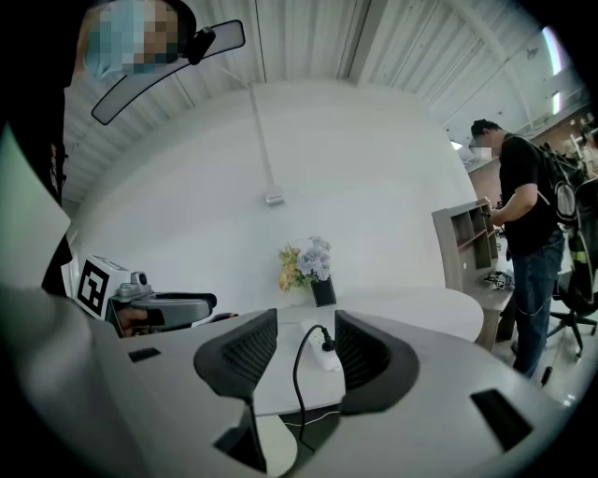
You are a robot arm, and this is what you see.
The point at 414,261 lies at roughly twenty-nine inches from the camera.
From the lens, the point at 419,245 is about thirty inches away.
In this image, the depth of the point at 223,135 is roughly thirty-two inches.
Relative to the camera, the point at 260,112 sits at a depth of thirty-three inches.
The estimated distance from the point at 223,135 to the point at 380,191 is forty-five inches.
From the camera's viewpoint, the closer of the point at 343,345 and the point at 380,191 is the point at 343,345.
Measured from the camera, the point at 259,362 is three inches away.
